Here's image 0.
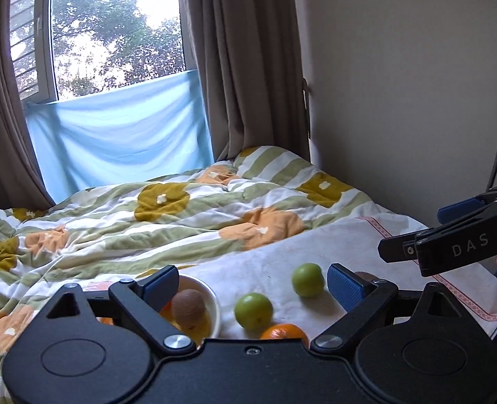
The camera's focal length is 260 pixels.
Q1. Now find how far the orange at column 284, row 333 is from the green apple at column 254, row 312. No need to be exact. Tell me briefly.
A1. approx 57 mm

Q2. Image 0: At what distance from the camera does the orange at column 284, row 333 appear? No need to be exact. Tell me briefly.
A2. It's about 274 mm away.

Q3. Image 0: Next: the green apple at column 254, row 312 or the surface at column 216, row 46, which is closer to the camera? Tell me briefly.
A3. the green apple at column 254, row 312

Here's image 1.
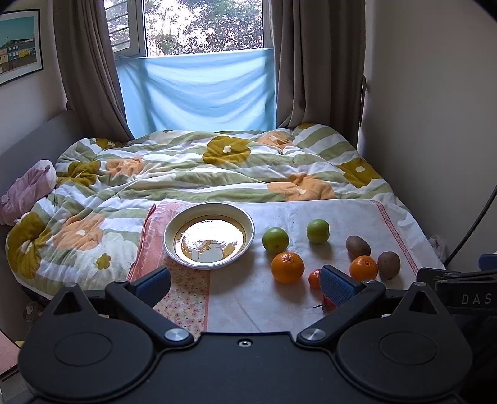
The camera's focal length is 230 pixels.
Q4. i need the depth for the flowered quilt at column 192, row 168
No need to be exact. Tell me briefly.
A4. It's about 1120 mm away.

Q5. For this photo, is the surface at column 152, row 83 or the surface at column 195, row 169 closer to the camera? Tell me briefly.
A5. The surface at column 195, row 169 is the nearer one.

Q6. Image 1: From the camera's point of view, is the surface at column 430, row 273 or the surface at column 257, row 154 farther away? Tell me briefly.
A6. The surface at column 257, row 154.

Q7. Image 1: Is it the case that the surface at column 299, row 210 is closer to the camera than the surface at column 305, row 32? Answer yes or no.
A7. yes

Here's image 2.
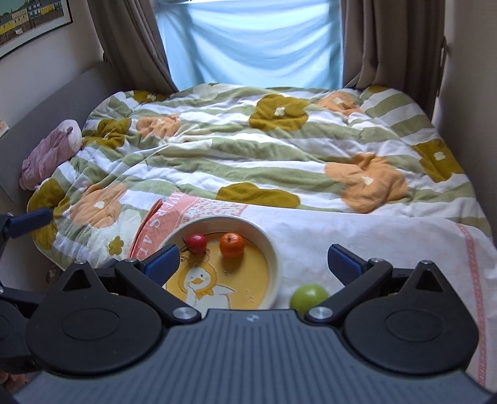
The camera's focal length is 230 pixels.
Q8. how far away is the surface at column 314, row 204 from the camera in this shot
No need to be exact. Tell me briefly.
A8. Maybe 633 mm.

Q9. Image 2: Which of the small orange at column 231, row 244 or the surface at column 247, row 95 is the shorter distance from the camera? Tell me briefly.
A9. I'd say the small orange at column 231, row 244.

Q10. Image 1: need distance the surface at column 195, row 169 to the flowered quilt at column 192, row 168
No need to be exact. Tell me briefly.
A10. It comes to 35 mm.

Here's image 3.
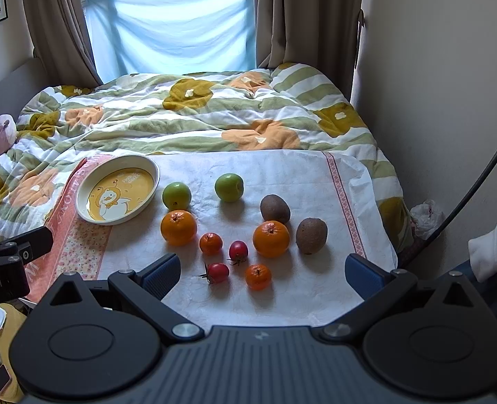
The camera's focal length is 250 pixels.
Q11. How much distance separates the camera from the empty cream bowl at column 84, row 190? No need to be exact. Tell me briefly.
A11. Maybe 488 mm.

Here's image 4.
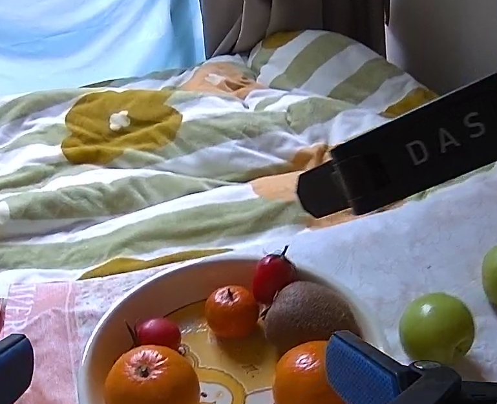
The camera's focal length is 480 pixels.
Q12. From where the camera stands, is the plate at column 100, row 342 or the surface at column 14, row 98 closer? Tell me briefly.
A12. The nearer one is the plate at column 100, row 342.

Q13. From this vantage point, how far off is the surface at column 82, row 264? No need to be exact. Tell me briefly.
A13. Roughly 704 mm from the viewpoint.

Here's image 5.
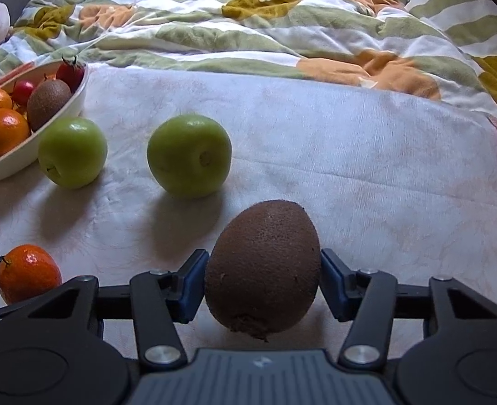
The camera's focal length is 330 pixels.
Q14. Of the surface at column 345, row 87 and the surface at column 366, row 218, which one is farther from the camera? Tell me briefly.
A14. The surface at column 345, row 87 sits farther back.

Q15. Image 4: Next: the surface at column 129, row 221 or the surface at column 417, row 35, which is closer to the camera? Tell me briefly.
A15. The surface at column 129, row 221.

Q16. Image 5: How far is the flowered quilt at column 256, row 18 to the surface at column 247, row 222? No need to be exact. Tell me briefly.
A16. Straight line: 806 mm.

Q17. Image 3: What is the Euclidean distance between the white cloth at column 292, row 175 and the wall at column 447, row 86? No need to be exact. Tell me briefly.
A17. About 687 mm apart.

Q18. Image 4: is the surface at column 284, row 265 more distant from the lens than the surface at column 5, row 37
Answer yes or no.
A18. no

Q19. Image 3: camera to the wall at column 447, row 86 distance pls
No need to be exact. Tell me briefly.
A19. Maybe 620 mm.

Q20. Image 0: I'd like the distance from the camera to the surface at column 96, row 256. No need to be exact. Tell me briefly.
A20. Depth: 787 mm.

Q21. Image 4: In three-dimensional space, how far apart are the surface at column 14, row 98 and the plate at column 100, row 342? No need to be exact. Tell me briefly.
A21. Roughly 968 mm in a straight line.

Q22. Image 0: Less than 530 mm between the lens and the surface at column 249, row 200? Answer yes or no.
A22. no

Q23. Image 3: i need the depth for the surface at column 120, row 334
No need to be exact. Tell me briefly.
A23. Estimated at 51 mm.

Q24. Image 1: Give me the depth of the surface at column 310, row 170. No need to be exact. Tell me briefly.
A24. 1044 mm from the camera.

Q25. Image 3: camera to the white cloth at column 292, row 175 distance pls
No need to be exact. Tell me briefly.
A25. Its depth is about 537 mm.

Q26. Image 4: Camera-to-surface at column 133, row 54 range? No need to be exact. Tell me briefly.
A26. The depth is 1485 mm.

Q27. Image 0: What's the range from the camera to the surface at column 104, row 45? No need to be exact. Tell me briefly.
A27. That's 1148 mm.

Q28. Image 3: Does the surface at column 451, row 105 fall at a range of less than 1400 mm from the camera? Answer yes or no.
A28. yes

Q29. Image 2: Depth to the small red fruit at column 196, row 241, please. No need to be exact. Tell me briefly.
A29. Estimated at 352 mm.

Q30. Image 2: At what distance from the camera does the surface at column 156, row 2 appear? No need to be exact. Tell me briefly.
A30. Estimated at 1046 mm.

